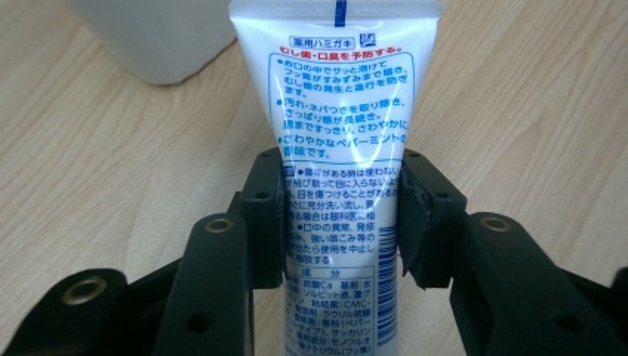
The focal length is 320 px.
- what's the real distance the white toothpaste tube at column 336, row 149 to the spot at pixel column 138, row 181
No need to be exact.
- approx. 4 inches
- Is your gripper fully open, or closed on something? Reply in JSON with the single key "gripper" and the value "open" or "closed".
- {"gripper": "closed"}
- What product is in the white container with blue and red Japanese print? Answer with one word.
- Toothpaste
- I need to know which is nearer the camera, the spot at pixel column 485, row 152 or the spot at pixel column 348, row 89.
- the spot at pixel column 348, row 89
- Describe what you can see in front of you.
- A white toothpaste tube printed with blue and red Japanese text is between my two black gripper fingers. Below it is a light wood-grain surface, and part of a plain pale grey object shows at the upper left.
